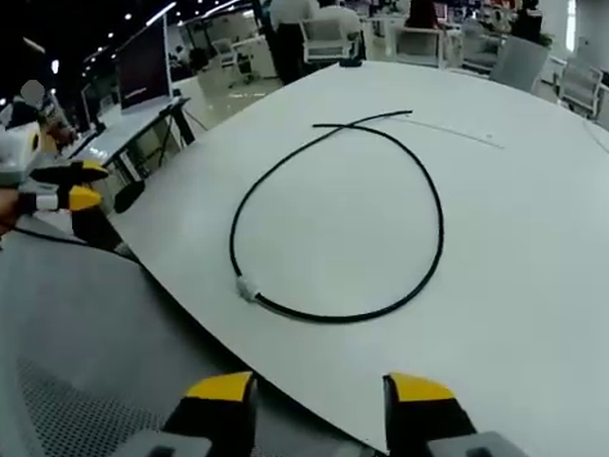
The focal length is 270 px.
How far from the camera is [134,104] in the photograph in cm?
65.6

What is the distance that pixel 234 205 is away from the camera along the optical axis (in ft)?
1.47

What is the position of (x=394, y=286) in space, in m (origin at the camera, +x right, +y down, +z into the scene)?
(0.099, 0.063, 0.282)

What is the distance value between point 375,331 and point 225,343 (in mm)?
164

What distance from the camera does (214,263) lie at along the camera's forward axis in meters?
0.36

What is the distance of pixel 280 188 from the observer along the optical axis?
0.45 meters

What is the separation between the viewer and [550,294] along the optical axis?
0.22m

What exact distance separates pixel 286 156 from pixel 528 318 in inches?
18.95

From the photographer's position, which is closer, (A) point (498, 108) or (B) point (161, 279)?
(B) point (161, 279)

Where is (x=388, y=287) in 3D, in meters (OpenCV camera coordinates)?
(0.092, 0.064, 0.283)

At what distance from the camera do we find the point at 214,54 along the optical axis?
424.7 centimetres

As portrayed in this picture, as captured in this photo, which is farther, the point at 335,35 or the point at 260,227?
the point at 335,35

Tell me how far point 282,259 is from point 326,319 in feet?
0.34

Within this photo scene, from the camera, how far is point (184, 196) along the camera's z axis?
1.678 ft

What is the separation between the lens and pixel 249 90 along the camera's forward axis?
3.91m

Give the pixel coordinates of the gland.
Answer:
(249, 292)

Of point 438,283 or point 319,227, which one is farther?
point 319,227

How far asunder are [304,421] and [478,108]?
777mm
